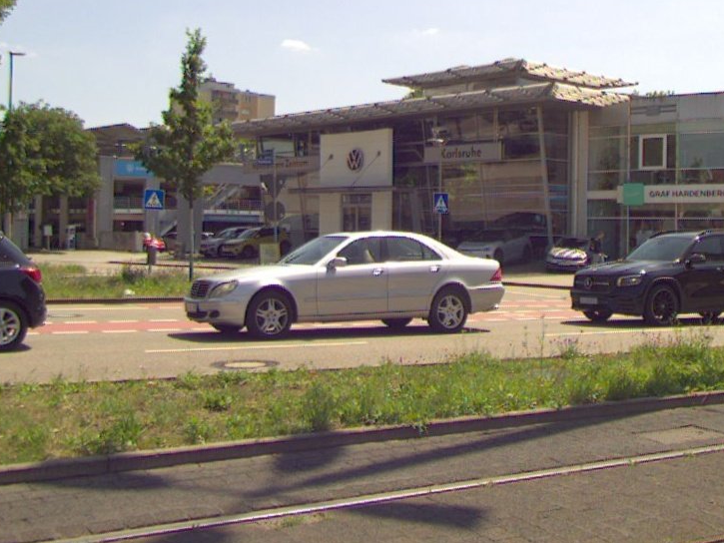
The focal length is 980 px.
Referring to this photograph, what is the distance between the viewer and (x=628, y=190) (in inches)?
1655

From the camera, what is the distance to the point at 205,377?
8573 millimetres

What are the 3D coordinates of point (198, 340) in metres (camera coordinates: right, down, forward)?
(-2.03, 0.83, 12.33)

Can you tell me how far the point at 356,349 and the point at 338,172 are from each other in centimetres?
3985

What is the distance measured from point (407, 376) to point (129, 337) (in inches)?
207

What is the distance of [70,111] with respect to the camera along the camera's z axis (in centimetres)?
7886

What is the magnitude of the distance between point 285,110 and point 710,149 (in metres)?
21.8

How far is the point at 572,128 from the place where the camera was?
44.3 metres

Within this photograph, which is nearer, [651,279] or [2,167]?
[651,279]

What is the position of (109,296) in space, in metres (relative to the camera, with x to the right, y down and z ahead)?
(-5.48, 0.51, 21.49)

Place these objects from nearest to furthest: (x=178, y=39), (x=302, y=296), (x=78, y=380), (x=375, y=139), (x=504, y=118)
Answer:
(x=78, y=380) → (x=302, y=296) → (x=178, y=39) → (x=375, y=139) → (x=504, y=118)

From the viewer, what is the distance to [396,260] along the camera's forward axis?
1472 centimetres

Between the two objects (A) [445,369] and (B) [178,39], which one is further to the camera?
(B) [178,39]

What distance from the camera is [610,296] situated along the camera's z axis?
16674 millimetres

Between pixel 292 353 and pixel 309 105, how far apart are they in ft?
130

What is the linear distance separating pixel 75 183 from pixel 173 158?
164ft

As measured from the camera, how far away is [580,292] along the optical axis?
690 inches

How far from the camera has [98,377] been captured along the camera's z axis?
327 inches

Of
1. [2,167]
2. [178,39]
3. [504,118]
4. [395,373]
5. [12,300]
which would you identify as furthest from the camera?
[504,118]

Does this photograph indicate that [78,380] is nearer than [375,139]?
Yes

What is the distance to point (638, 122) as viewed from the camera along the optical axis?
4308 cm

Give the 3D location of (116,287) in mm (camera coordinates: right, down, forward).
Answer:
(-5466, 328, 22056)

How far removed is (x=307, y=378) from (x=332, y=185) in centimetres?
4345
